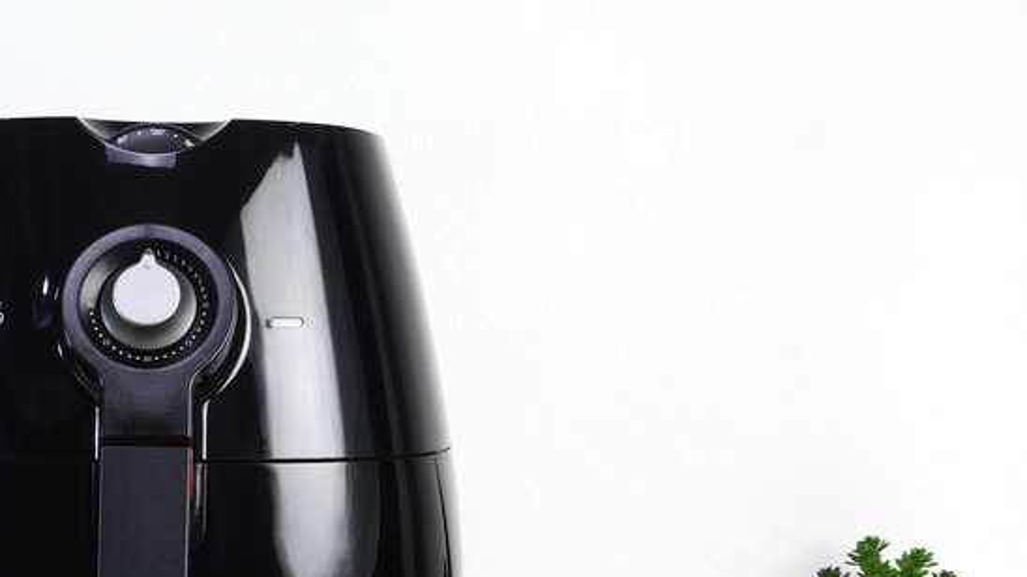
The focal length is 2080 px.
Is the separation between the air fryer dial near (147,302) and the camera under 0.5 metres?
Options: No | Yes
No
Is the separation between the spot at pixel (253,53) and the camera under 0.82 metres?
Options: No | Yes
No
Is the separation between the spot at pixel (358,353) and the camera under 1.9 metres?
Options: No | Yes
Yes
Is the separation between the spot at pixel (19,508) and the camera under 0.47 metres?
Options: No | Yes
No
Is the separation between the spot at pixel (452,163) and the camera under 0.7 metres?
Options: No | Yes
No
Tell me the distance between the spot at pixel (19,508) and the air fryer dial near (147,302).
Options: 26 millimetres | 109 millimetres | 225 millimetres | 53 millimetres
109 millimetres
